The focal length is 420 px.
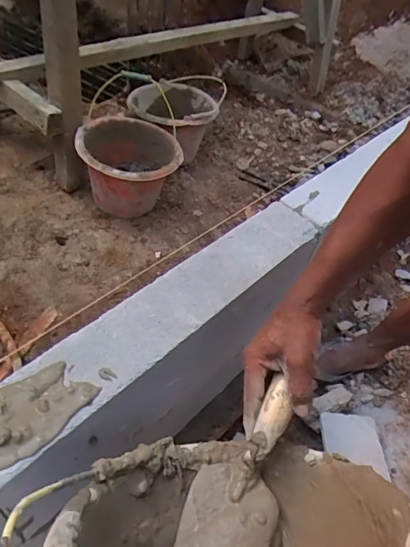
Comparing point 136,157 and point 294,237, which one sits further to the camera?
point 136,157

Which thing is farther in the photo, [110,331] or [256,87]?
[256,87]

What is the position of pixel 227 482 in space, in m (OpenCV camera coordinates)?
(0.025, 0.225, 0.450)

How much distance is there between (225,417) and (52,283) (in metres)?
0.57

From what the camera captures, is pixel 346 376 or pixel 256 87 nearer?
pixel 346 376

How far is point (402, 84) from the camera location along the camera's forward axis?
2073 millimetres

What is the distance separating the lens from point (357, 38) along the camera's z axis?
2258mm

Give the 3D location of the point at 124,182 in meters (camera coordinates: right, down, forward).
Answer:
(-0.216, -0.244, 1.122)

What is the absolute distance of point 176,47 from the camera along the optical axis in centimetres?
173.4

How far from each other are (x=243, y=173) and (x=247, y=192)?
142 mm

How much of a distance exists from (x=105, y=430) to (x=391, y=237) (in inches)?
15.95

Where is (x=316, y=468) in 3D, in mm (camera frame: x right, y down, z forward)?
(118, 205, 440)

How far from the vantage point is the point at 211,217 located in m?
1.35

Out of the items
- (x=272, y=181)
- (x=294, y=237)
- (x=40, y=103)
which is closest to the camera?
(x=294, y=237)

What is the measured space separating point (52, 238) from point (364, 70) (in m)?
1.86

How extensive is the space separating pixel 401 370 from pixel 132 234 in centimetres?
80.8

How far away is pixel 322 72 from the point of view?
80.12 inches

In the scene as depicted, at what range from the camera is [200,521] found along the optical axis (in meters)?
0.43

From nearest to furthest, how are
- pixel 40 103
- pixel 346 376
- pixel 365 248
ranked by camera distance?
pixel 365 248 → pixel 346 376 → pixel 40 103

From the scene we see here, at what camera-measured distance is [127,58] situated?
167.7 cm

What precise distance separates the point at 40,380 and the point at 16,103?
1151 mm

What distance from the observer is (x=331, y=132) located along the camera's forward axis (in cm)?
193.0

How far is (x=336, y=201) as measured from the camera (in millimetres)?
792
